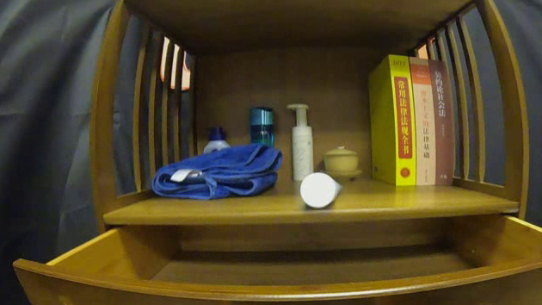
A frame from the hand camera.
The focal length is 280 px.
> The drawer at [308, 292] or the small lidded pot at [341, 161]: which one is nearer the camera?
drawer
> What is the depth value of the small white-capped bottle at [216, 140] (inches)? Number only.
25.6
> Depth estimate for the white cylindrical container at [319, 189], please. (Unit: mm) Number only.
303
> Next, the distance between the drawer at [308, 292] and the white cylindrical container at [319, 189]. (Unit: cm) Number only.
17.7
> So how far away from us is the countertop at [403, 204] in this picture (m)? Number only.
0.297
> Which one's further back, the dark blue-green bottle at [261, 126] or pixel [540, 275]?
dark blue-green bottle at [261, 126]
